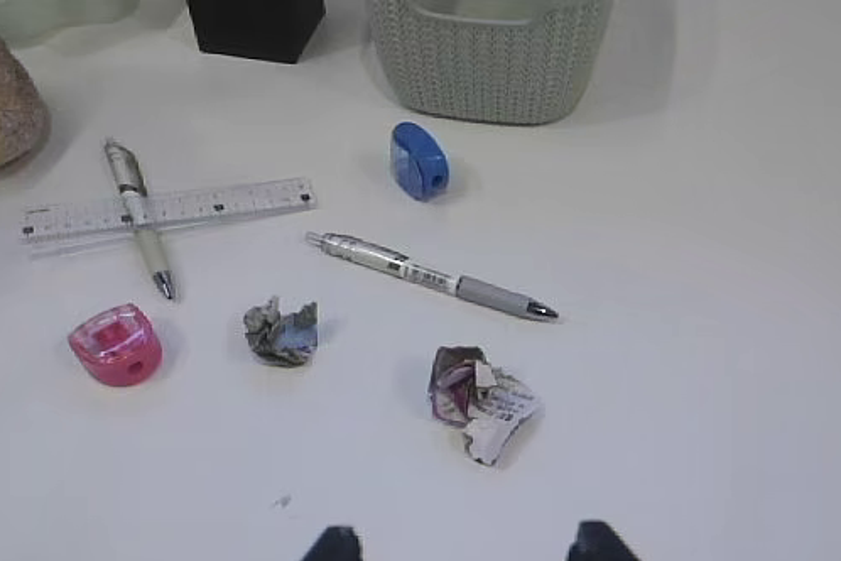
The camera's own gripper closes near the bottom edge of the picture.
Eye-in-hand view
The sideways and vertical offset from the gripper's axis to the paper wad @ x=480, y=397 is 14 millimetres to the right and 98 millimetres down.
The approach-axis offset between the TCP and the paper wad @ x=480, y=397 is 250 millimetres.
